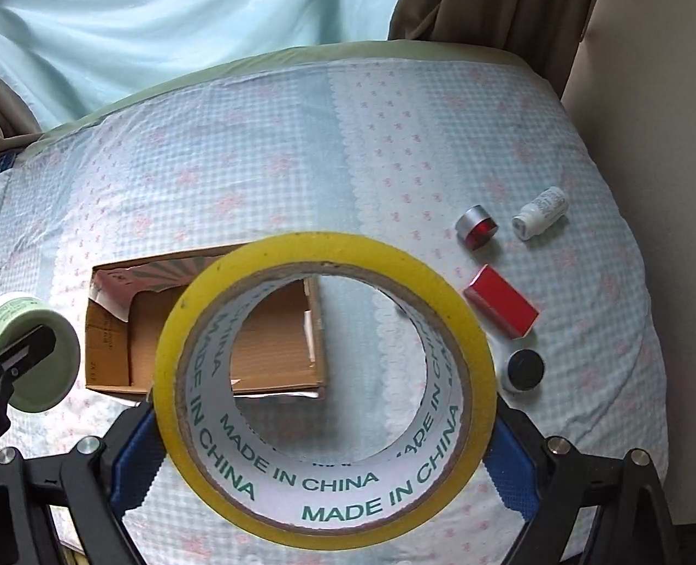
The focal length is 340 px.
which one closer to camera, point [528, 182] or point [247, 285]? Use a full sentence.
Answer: Of point [247, 285] and point [528, 182], the one nearer the lens is point [247, 285].
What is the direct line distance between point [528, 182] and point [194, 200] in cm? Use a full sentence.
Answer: As the crow flies, point [528, 182] to point [194, 200] is 57.3 cm.
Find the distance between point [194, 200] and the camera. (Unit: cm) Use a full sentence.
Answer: The range from the camera to point [194, 200] is 51.2 cm.
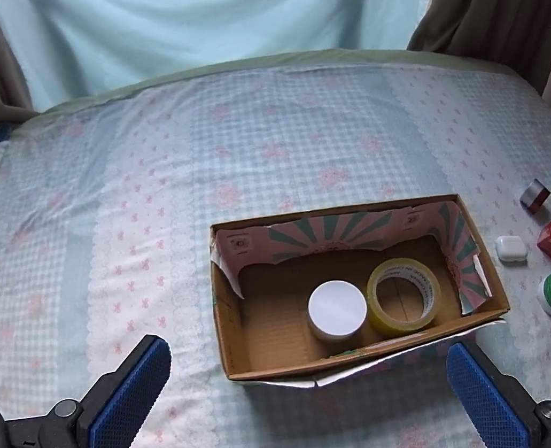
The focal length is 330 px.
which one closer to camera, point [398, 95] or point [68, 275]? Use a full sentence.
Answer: Of point [68, 275] and point [398, 95], the one nearer the lens is point [68, 275].
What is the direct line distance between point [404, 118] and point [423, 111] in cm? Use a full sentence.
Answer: As the crow flies, point [404, 118] to point [423, 111] is 5.9 cm.
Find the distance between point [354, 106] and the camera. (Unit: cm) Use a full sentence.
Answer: The range from the camera to point [354, 106] is 62.0 cm.
